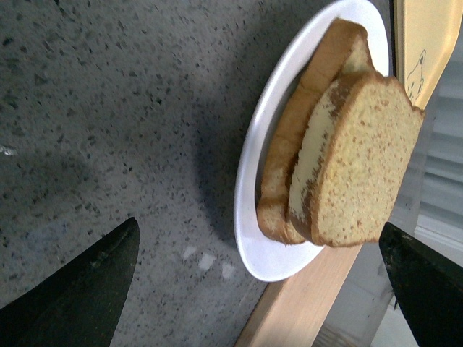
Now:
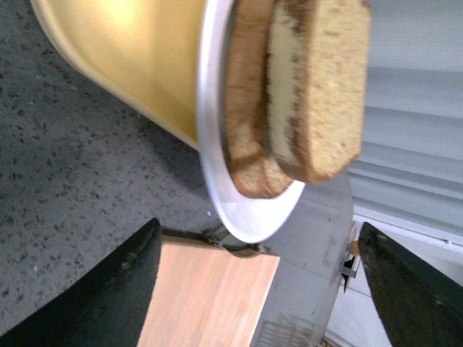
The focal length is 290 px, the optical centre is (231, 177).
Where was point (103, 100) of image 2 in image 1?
[388, 16]
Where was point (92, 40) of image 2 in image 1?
out of view
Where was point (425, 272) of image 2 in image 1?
on the gripper
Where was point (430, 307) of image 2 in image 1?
on the gripper
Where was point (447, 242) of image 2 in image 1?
out of view
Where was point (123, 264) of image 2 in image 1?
on the gripper
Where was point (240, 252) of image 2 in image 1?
hidden
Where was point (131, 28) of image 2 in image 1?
out of view
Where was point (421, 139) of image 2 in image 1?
out of view
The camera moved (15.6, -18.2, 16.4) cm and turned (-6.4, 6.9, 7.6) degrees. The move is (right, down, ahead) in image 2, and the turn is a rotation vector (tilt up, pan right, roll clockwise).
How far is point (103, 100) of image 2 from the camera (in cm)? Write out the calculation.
Same point in image 1: (388, 16)
Lens distortion: small
Without the rotation = (388, 16) rotated by (6.4, -6.9, -7.6) degrees = (330, -37)
Shift in x = 330 - 103 = 227 px
Pixels from centre = 330 - 231 = 99 px
Depth = (focal length * move right - pixels from centre * move ahead) / shift = (290 * 15.6 - 99 * 16.4) / 227 = (4524 - 1623.6) / 227 = 2900.4 / 227 = 12.8 cm
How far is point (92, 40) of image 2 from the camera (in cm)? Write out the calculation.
Same point in image 1: out of view, so can't triangulate
Depth by eye ≈ 10.6 cm
